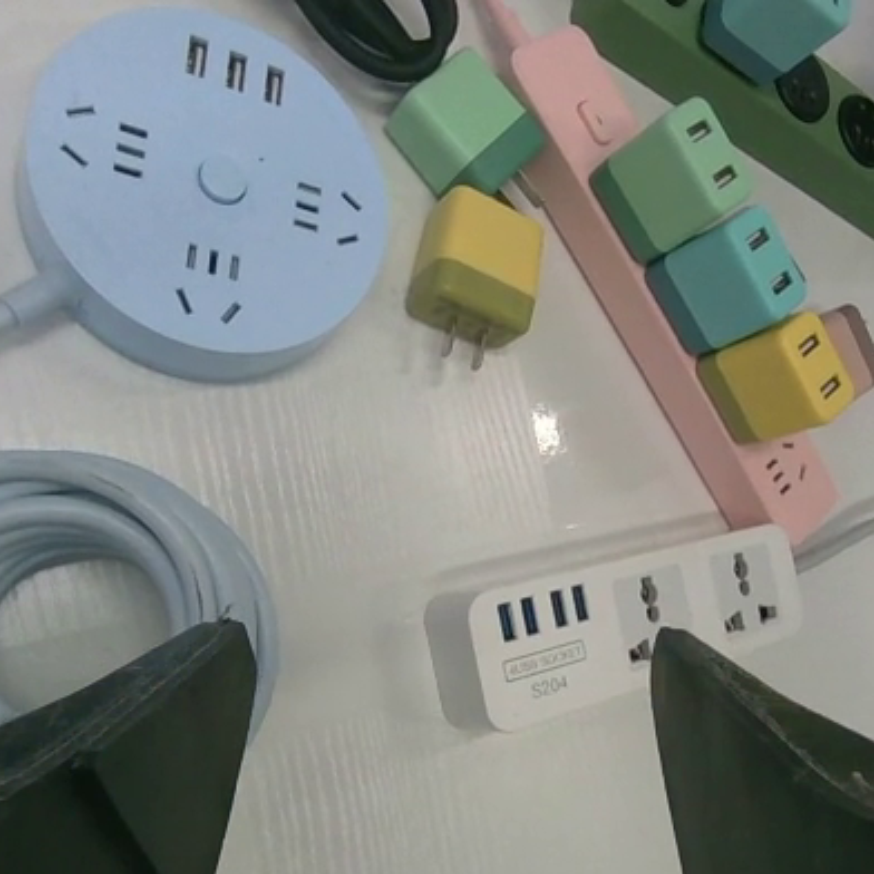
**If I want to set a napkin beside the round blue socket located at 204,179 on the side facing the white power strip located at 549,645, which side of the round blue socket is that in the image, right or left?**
right

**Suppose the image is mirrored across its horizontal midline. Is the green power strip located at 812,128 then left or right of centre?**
right

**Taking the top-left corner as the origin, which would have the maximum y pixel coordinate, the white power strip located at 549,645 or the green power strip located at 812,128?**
the white power strip

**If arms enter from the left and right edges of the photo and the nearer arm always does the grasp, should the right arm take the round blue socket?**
no

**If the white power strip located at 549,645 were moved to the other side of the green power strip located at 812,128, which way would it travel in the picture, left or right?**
right

